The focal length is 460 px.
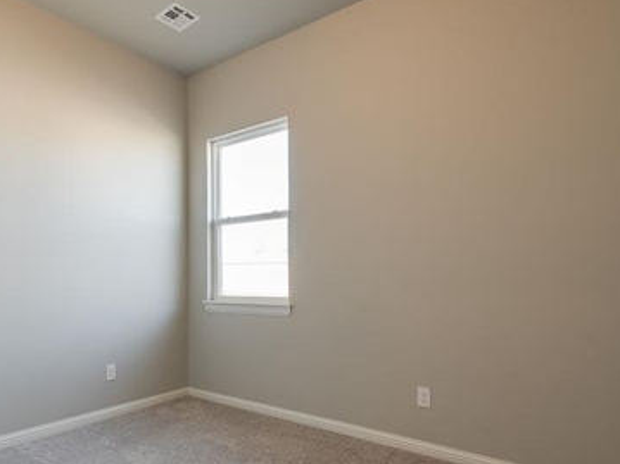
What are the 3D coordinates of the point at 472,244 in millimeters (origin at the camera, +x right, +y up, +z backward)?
(872, -85, -2746)

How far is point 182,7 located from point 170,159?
1187 millimetres

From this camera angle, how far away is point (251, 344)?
350 cm

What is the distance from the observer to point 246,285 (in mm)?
3691

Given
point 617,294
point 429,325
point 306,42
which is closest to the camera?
point 617,294

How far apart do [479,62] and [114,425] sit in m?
3.22

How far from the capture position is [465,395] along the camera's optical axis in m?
2.67

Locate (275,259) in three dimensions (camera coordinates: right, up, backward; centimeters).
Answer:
(-29, -22, -355)

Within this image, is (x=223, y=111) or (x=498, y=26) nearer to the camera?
(x=498, y=26)

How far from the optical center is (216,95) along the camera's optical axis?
12.7 feet

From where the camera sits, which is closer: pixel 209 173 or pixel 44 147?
pixel 44 147

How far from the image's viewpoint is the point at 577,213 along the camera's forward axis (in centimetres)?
251

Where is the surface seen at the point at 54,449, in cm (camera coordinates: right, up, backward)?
(-156, -133, -251)

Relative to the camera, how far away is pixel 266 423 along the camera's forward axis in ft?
10.4

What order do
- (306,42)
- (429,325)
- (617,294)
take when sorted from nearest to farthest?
(617,294) < (429,325) < (306,42)

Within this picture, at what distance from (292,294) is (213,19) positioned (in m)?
1.99

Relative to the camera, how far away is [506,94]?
2726 millimetres

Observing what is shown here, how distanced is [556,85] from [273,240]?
1.96 metres

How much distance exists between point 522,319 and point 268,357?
5.60ft

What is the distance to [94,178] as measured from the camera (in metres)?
3.25

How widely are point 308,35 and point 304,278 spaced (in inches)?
67.5

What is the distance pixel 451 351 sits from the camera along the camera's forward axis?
108 inches

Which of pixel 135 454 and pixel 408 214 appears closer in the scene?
pixel 135 454
